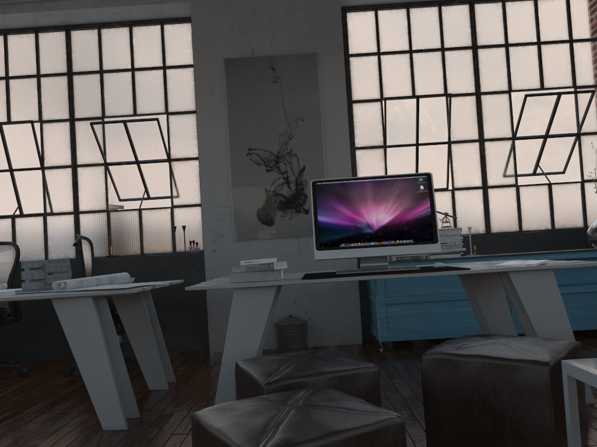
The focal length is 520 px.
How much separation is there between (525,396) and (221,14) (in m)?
4.16

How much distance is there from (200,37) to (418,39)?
6.78ft

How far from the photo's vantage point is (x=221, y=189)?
4.62m

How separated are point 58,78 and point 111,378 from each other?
3580 millimetres

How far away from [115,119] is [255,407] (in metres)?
27.0

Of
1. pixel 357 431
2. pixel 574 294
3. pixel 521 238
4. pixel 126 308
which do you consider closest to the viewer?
pixel 357 431

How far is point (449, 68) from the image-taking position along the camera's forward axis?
495 cm

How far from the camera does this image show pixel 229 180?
462 centimetres

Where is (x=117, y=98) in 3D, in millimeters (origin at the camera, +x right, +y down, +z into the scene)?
(-1746, -1351, 4986)

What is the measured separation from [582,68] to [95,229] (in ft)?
16.0

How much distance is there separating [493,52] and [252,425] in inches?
186

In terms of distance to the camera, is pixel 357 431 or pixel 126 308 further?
pixel 126 308

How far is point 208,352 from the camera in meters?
4.59

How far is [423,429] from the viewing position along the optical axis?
7.66 feet

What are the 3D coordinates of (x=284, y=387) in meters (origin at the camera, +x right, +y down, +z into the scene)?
(-0.05, 0.51, 1.76)

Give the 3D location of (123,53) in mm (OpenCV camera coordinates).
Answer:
(-1694, -1783, 4998)

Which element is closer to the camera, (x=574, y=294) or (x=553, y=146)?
(x=574, y=294)

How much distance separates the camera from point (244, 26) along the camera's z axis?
467 centimetres

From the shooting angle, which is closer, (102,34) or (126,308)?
(126,308)

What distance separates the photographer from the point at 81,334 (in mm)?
2608

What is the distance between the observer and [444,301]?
415cm

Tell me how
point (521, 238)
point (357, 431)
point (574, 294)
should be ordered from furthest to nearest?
point (521, 238), point (574, 294), point (357, 431)

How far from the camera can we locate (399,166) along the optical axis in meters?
5.00
